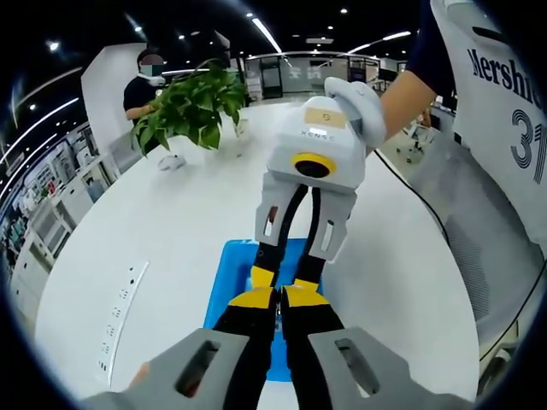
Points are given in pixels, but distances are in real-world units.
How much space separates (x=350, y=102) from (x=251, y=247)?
0.666 feet

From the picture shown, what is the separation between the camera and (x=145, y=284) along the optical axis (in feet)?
0.766

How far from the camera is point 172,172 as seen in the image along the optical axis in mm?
571

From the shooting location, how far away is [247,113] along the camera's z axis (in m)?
1.256

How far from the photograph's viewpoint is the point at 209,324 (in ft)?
0.494

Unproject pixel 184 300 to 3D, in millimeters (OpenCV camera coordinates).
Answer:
(-137, 139, 216)

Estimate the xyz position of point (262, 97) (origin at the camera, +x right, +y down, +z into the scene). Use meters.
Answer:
(-0.508, -3.914, 5.668)

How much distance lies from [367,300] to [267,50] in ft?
22.514

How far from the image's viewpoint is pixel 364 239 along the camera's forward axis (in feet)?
0.889

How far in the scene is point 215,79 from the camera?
43.9cm

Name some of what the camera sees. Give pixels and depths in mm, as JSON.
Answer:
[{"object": "container", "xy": [226, 286], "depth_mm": 207}, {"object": "potted plant", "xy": [192, 107], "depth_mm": 391}]

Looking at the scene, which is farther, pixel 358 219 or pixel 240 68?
pixel 240 68

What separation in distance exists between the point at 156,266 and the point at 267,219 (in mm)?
257

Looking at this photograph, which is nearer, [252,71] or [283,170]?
[283,170]

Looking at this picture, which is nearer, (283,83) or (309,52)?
(309,52)

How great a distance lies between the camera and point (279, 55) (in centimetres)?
456.7

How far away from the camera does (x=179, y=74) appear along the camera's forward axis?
3.688m

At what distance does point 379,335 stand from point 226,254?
0.731ft
